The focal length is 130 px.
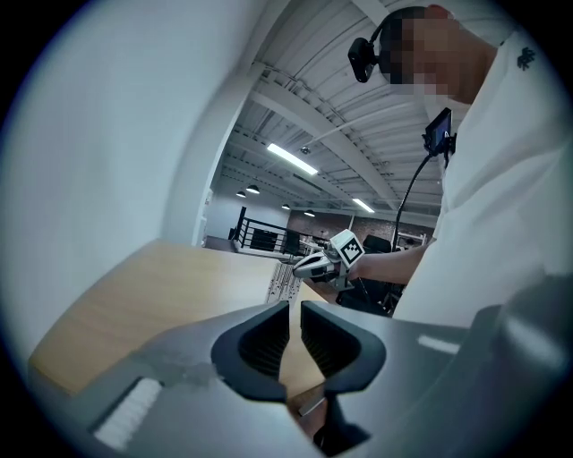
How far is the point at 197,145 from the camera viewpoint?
97.0 cm

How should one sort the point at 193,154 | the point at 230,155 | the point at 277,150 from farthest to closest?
the point at 230,155 > the point at 277,150 > the point at 193,154

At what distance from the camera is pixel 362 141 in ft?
6.863

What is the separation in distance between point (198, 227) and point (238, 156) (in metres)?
3.721

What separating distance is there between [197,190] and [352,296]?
1.920 meters

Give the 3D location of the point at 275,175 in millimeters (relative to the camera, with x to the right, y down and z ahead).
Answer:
(-516, -2086, 4593)

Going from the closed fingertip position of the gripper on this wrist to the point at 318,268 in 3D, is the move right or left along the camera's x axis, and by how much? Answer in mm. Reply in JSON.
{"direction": "right", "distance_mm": 68}

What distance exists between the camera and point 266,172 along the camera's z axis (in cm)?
450.0

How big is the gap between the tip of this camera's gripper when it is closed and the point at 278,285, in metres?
0.269

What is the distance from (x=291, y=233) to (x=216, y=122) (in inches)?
108.76

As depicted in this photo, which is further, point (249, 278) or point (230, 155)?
point (230, 155)

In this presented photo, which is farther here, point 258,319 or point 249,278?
point 249,278

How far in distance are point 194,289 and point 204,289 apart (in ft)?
0.132

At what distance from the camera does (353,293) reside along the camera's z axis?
1353 millimetres

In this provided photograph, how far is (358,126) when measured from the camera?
1.782 m

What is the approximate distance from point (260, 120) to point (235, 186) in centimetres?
270.8

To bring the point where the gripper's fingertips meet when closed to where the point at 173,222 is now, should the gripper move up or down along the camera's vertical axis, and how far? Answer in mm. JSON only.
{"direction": "up", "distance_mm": 160}

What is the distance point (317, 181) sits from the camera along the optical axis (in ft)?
13.162

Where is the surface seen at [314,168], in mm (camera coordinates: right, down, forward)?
(534, -1406, 2709)

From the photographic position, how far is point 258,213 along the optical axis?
4.774 metres

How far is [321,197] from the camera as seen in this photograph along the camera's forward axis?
4.756 metres

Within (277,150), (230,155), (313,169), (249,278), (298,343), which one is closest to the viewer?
(298,343)

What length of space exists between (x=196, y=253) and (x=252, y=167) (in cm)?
436.3

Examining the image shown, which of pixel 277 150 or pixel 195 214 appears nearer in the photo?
pixel 195 214

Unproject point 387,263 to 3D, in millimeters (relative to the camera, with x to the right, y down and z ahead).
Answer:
(298, 90, 358)

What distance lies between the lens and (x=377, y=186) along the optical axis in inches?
111.81

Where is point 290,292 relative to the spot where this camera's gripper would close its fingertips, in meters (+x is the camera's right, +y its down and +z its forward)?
(-0.006, 0.113, 0.258)
